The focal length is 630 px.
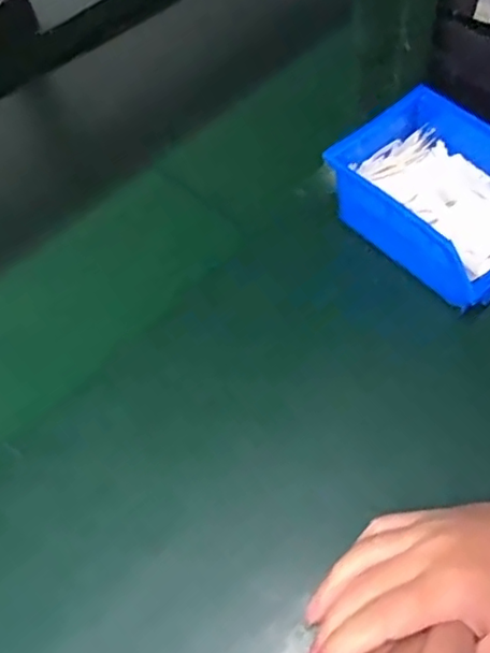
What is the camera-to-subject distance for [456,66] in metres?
0.470

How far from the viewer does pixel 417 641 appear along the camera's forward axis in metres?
0.287

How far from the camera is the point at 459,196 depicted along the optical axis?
422 mm

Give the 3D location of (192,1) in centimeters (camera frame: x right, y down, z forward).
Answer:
(-5.6, -36.9, 70.3)

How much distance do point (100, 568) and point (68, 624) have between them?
46 mm

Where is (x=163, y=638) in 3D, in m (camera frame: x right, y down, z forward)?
(-0.063, 0.260, 0.563)

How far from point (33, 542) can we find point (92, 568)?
0.053m

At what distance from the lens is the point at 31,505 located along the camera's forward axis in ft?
1.878

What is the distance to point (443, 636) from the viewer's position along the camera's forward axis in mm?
289

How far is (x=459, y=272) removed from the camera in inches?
15.21

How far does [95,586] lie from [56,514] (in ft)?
0.224

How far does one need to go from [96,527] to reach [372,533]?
31.9 centimetres

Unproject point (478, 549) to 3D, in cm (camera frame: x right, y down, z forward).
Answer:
(11.4, 10.7, 29.6)

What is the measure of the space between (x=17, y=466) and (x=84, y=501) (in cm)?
6.3

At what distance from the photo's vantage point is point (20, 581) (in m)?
0.541

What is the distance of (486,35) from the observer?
433mm

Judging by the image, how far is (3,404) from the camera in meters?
0.594
